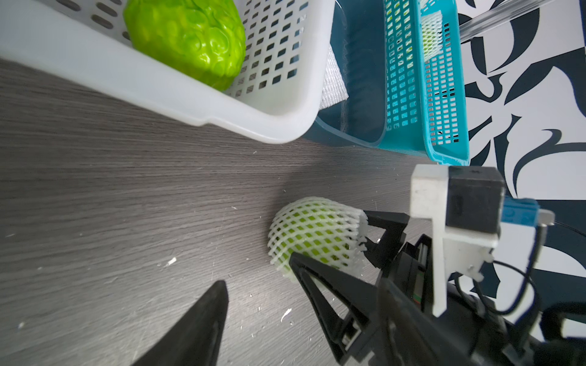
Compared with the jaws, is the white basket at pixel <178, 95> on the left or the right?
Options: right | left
left
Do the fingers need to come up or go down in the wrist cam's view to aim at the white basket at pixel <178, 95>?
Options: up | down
up
